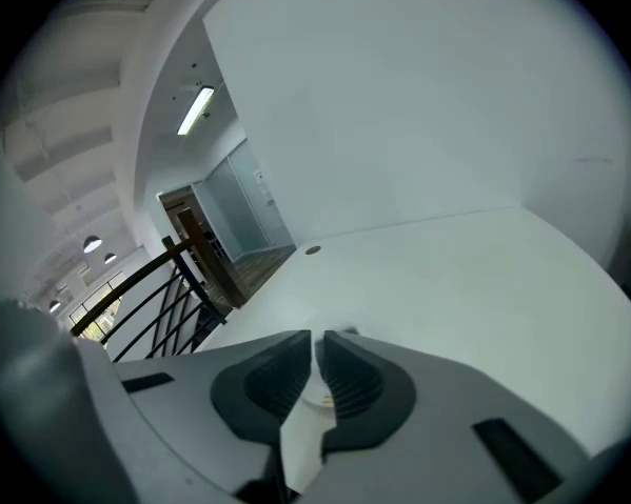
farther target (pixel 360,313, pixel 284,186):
Pixel 284,186.
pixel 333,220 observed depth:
63.3 centimetres.
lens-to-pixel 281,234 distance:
397.1 centimetres.
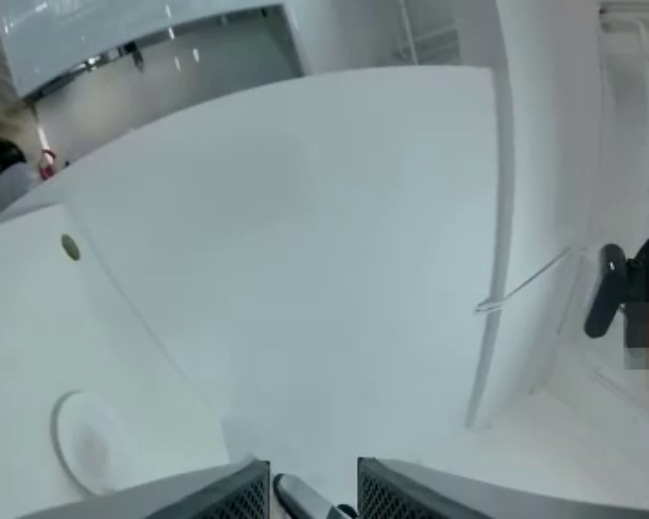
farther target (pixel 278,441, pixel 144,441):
Pixel 278,441.
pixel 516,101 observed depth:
97.1 centimetres.
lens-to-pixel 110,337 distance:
47.4 centimetres.
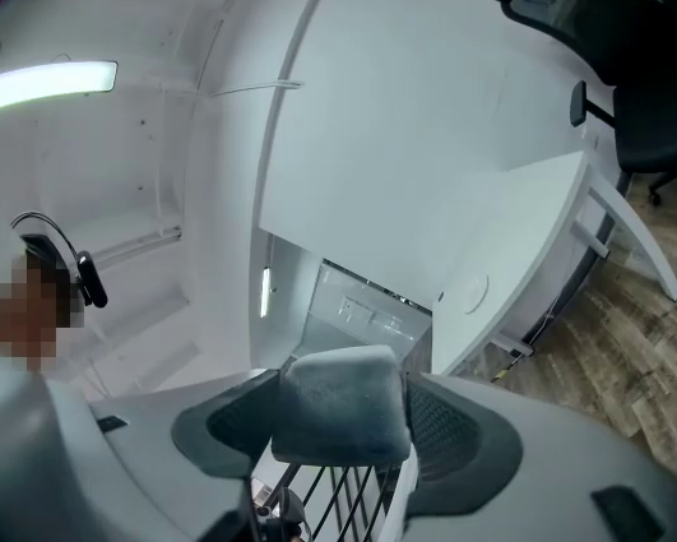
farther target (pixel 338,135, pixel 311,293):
Pixel 311,293.
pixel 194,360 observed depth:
361.4 centimetres.
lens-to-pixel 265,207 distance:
145.4 centimetres.
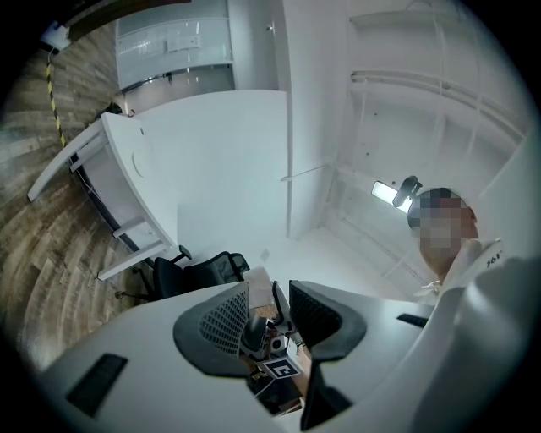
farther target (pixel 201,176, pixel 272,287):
Pixel 201,176.
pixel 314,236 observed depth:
281.2 centimetres.
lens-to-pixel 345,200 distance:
234.1 centimetres.
